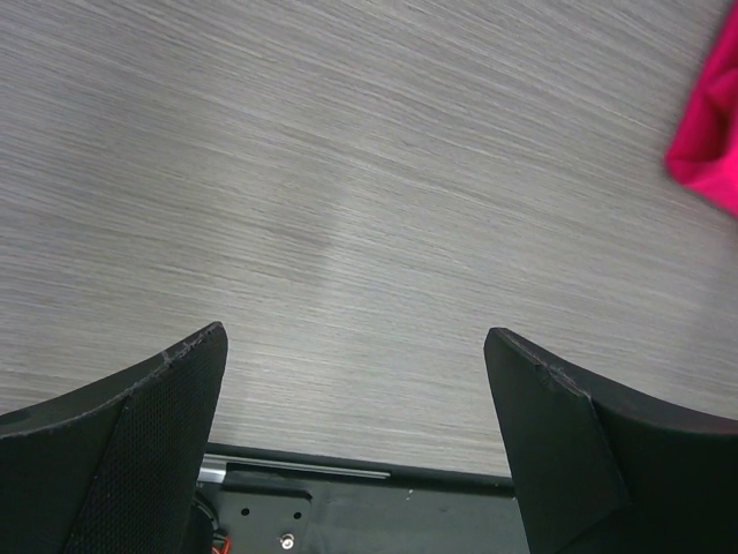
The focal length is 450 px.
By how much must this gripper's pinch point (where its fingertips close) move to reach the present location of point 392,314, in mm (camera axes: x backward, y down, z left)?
(-198, 8, -21)

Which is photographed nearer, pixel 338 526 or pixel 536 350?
pixel 536 350

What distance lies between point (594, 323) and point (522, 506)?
1.085 ft

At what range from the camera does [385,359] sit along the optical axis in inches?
13.85

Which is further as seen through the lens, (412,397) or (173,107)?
(412,397)

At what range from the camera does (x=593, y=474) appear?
81 millimetres

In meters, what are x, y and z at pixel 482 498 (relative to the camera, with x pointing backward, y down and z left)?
(-0.402, 0.195, -0.101)

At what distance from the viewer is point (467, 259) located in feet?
1.170

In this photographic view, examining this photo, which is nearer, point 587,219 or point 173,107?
point 173,107

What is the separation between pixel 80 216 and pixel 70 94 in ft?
0.235

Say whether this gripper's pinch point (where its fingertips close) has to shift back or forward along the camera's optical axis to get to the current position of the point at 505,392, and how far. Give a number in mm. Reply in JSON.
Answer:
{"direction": "back", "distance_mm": 21}

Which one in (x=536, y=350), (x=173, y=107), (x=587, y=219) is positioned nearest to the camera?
(x=536, y=350)

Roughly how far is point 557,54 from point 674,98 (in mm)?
125

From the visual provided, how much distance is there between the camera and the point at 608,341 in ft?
1.352

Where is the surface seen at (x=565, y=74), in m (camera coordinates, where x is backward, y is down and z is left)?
(-0.354, -0.161, -0.154)

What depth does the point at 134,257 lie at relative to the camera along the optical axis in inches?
11.39

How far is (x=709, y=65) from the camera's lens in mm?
387

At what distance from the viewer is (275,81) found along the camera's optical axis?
29.5 cm

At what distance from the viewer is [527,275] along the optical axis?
0.375m

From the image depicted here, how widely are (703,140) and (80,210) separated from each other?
1.595ft

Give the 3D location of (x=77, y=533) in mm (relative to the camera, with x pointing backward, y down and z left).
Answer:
(-71, 40, 46)

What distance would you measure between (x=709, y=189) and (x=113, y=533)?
0.481 meters

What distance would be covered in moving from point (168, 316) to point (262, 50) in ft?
0.606

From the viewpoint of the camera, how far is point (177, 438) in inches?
4.21

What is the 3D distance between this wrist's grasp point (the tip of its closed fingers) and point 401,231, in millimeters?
198

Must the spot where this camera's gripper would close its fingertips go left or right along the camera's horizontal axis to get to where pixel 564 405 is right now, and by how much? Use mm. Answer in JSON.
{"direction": "right", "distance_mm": 43}

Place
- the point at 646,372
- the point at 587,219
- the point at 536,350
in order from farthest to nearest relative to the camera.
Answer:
the point at 646,372, the point at 587,219, the point at 536,350
